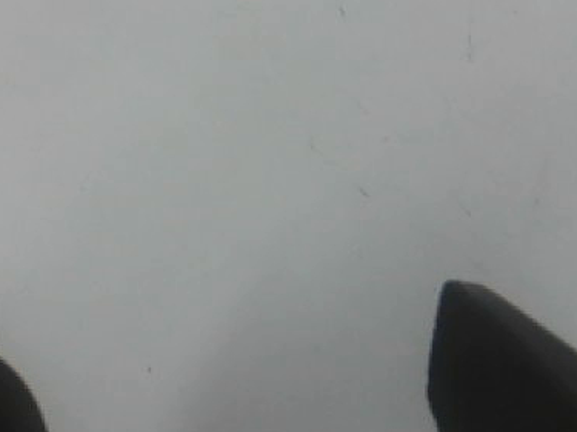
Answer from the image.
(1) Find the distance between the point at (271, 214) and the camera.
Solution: 0.325 m
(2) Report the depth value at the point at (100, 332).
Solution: 0.309 m
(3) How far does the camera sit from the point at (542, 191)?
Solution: 0.345 m
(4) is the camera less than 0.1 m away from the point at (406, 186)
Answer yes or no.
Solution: No
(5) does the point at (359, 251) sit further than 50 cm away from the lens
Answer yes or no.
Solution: No
